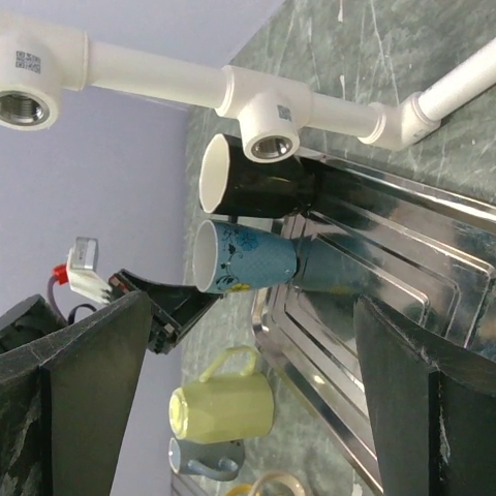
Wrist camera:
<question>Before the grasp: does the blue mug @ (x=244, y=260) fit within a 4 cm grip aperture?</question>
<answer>No</answer>
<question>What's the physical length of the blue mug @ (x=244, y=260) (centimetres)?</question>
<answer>About 12.2 cm</answer>
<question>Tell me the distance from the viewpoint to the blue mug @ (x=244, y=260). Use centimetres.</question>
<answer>About 48.0 cm</answer>
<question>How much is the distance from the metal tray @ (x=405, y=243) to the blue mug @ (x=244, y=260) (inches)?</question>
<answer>About 6.9 in</answer>
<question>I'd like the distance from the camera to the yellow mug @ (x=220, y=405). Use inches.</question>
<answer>About 20.7 in</answer>
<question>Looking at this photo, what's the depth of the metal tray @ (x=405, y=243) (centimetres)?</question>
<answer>About 38.3 cm</answer>
